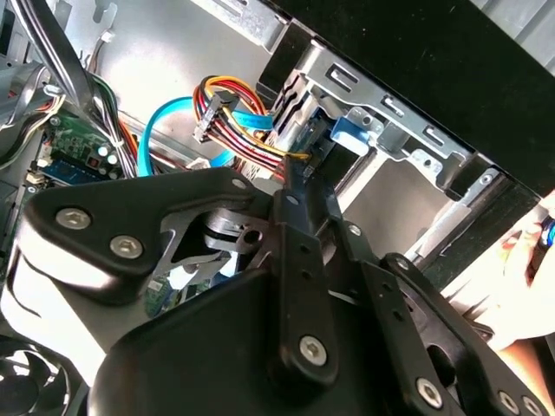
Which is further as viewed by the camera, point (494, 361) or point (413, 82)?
point (413, 82)

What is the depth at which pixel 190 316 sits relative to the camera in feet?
0.221

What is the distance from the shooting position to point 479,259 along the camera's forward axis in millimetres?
161

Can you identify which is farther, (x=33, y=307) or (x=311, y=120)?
(x=311, y=120)

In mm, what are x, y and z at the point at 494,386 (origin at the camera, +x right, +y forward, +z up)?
(52, 81, -43)

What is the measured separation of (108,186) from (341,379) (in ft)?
0.225

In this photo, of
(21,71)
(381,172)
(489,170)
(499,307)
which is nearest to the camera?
(489,170)

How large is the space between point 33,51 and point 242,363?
298mm

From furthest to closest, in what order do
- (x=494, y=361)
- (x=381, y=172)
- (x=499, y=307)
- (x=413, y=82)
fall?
(x=499, y=307) > (x=381, y=172) > (x=413, y=82) > (x=494, y=361)

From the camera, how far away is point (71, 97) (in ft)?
0.607

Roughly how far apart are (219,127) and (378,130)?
6.7cm

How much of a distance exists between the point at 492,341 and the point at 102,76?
53.7 centimetres

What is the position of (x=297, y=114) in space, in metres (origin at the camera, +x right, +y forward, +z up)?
(0.011, 0.170, 0.045)

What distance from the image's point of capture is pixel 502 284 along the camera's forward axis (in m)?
0.395

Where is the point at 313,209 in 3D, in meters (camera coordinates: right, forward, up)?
(0.014, 0.133, -0.001)

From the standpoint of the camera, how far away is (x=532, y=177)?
0.140m

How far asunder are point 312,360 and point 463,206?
12.3 cm

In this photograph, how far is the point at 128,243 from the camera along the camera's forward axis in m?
0.073

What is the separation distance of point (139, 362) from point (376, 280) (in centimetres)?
6.3

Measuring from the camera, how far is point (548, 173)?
0.140 metres

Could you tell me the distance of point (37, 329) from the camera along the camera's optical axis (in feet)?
0.250

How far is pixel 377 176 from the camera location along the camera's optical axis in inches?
10.68

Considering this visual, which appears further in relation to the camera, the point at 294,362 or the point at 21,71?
the point at 21,71
